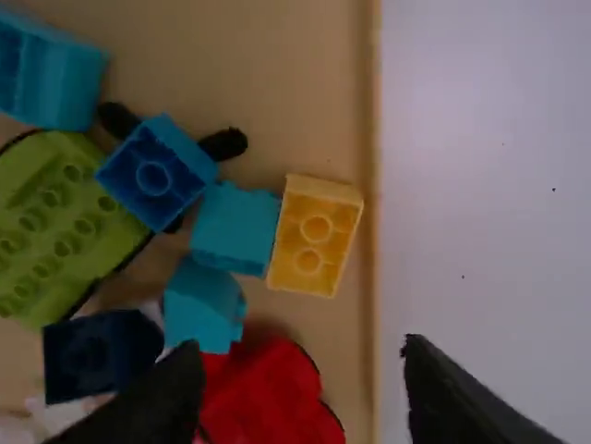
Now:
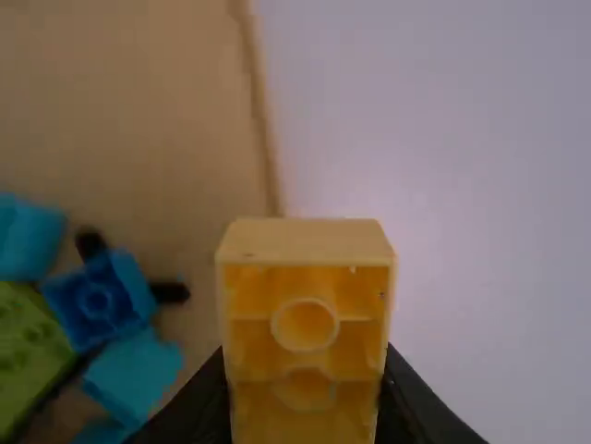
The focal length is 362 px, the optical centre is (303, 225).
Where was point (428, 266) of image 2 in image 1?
[527, 159]
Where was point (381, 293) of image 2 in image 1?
moved
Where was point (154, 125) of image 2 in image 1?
out of view
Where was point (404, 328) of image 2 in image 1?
[481, 223]
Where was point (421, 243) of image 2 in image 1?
[528, 130]
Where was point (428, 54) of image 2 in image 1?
out of view
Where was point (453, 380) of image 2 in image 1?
[517, 277]
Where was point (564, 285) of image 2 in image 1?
out of view
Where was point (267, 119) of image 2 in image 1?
out of view
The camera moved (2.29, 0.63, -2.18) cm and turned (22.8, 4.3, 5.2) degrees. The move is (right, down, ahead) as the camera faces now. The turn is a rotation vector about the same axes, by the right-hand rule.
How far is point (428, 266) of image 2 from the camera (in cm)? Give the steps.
Same point in image 1: (527, 159)
Lens distortion: small
Corrected for the turn = (527, 159) rotated by (-22.8, -4.3, -5.2) degrees = (490, 286)
Disparity in x = 490 - 428 = 62 px
Pixels from centre = 490 - 303 = 187 px
Depth = (focal length * move right - pixels from centre * move ahead) / disparity = (362 * 2.29 - 187 * (-2.18)) / 62 = (828.98 - (-407.66)) / 62 = 1236.64 / 62 = 19.9 cm
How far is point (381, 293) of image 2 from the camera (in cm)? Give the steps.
Same point in image 1: it moved, so can't triangulate
Estimated depth ~ 6.5 cm
